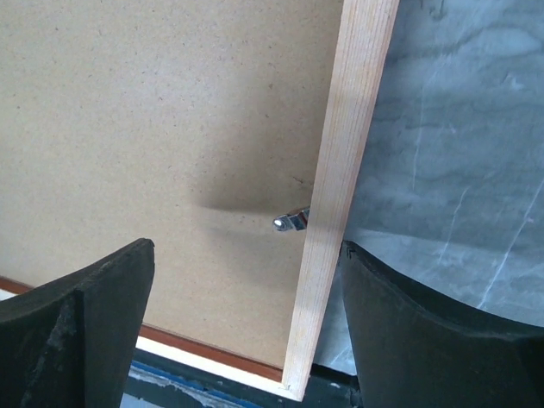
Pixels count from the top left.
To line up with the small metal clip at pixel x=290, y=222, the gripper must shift right.
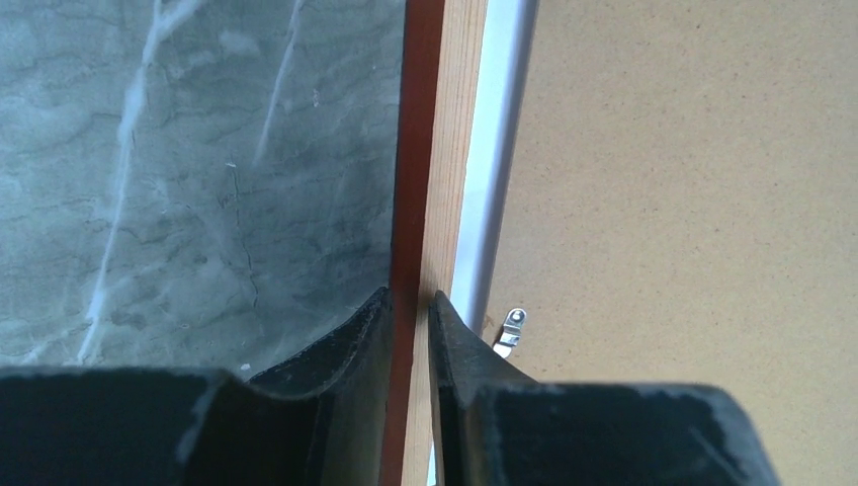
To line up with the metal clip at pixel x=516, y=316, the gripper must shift right.
